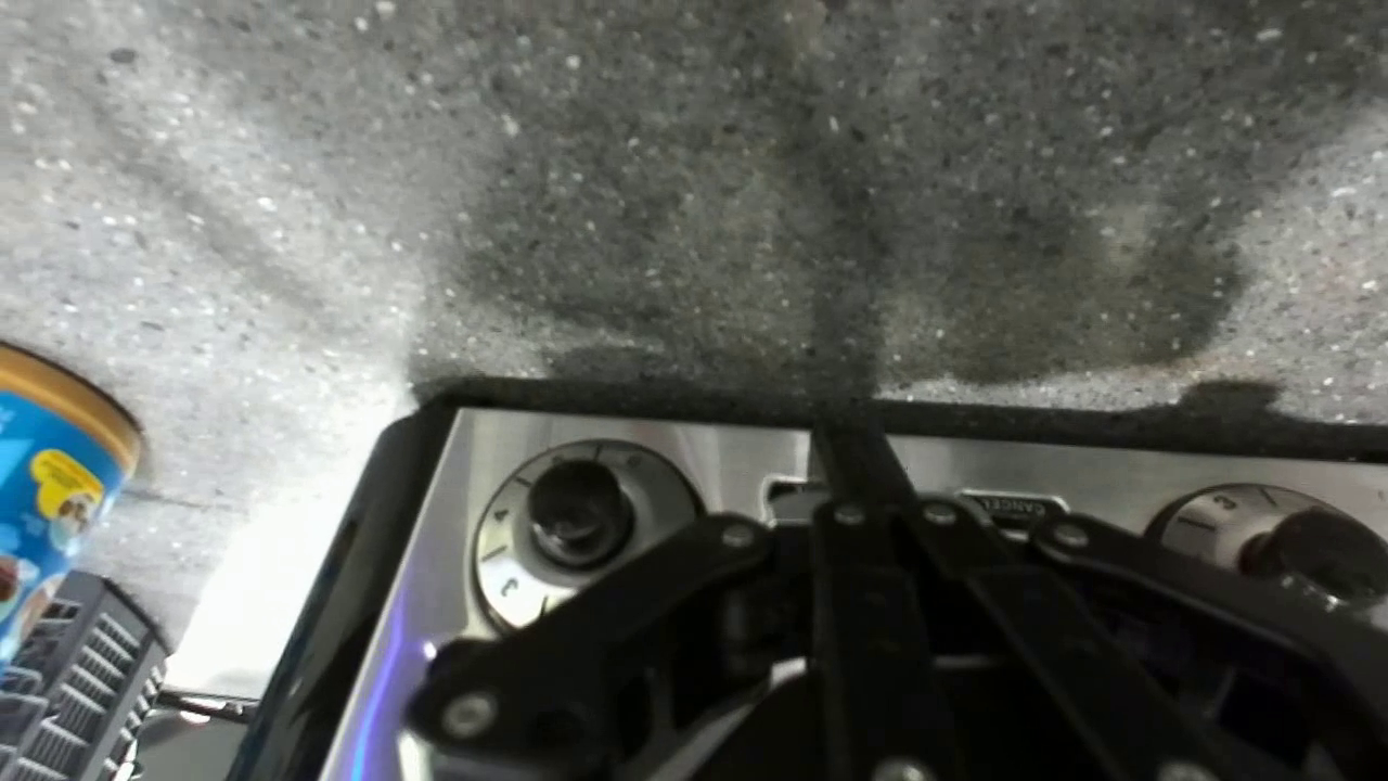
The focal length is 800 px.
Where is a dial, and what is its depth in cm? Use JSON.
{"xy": [582, 514], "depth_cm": 15.7}
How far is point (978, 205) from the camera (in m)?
0.149
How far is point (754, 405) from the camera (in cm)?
20.5
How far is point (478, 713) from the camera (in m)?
0.085
